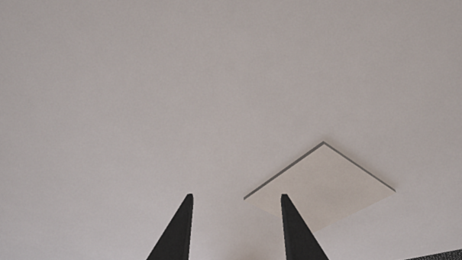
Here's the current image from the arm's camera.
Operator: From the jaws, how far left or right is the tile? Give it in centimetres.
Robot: Right 6.4 cm
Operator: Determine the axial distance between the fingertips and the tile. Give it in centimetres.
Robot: 5.1 cm
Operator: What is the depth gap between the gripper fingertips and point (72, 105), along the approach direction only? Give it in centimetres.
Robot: 5.9 cm
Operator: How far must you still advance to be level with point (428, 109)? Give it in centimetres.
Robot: 5.5 cm
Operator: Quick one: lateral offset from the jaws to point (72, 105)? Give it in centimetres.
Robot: Left 9.8 cm
